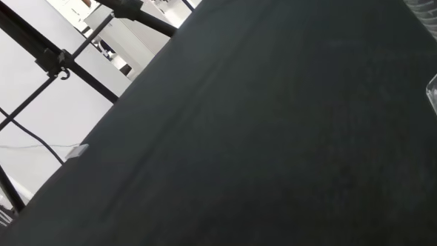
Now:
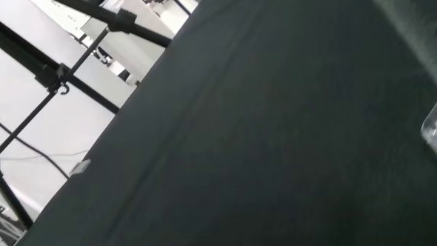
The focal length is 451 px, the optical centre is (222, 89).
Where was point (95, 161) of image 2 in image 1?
[91, 146]
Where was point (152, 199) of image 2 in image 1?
[150, 185]
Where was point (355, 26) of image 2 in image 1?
[376, 11]
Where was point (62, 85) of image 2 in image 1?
[63, 70]
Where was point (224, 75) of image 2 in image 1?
[232, 62]
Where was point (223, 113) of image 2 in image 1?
[229, 100]
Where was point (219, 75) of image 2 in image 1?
[226, 62]
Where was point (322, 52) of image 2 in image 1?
[339, 38]
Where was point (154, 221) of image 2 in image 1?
[151, 207]
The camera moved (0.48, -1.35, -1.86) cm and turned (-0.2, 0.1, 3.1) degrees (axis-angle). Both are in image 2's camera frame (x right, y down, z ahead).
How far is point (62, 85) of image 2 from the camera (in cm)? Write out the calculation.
In image 1: (63, 70)
Lens distortion: small
Without the rotation = (63, 70) rotated by (0.2, -0.1, -3.1) degrees = (61, 77)
Shift in y = 77 - 85 = -8 px, too small to triangulate
Estimated depth: about 85.0 cm
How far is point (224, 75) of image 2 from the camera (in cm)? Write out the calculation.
In image 1: (232, 62)
Lens distortion: small
Without the rotation = (232, 62) rotated by (0.2, -0.1, -3.1) degrees = (230, 60)
Shift in y = 60 - 75 = -15 px
Pixels from centre = 60 - 89 = -29 px
Depth = (focal length * move down - pixels from centre * move ahead) / shift = (451 * (-1.35) - (-29) * (-1.86)) / (-15) = (-608.85 - 53.94) / (-15) = -662.79 / (-15) = 44.2 cm
